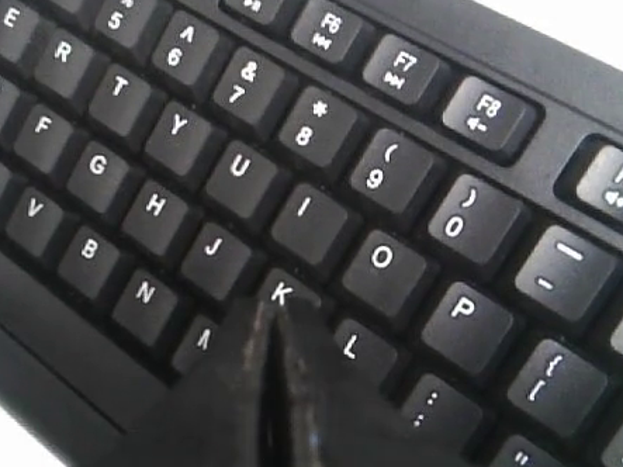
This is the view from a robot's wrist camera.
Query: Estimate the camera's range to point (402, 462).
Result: 0.069 meters
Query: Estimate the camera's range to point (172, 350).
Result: 0.163 meters
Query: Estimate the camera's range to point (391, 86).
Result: 0.147 meters
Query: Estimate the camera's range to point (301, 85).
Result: 0.156 meters
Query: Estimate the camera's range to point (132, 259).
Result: 0.166 meters
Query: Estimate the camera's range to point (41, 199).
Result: 0.172 meters
